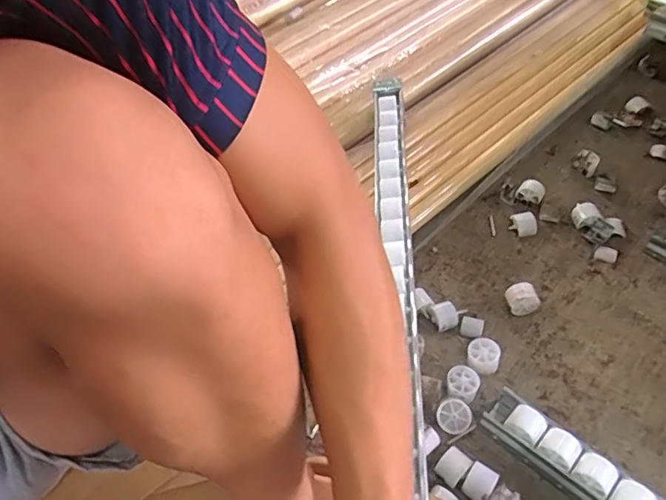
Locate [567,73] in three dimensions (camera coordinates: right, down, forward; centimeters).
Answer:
(41.6, -31.3, 95.3)

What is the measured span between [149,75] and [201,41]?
2.7cm

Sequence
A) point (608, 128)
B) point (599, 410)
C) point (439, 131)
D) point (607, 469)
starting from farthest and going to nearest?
point (439, 131)
point (608, 128)
point (599, 410)
point (607, 469)

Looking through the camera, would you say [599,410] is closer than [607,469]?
No

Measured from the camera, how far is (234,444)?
0.314 meters

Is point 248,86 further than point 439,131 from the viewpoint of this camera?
No

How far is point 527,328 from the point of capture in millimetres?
639

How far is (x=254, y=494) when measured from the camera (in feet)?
1.204

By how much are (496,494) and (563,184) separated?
46.8cm

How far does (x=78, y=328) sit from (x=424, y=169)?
0.797 meters

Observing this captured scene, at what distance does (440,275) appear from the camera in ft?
2.296

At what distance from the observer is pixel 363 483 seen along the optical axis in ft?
1.028

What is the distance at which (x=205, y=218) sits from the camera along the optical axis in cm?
20.8

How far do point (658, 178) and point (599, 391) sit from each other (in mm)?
360

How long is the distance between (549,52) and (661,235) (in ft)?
1.459

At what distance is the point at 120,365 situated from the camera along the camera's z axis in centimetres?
22.7

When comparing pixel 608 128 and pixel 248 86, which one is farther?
pixel 608 128

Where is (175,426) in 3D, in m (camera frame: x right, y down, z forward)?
(-0.078, 0.087, 0.266)

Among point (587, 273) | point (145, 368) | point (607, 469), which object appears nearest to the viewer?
point (145, 368)

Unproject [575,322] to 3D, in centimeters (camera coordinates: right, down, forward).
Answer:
(28.9, 8.7, 64.0)

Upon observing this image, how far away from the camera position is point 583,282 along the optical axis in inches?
26.39

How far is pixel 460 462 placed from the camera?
0.535 m

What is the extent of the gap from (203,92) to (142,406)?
14.6 cm
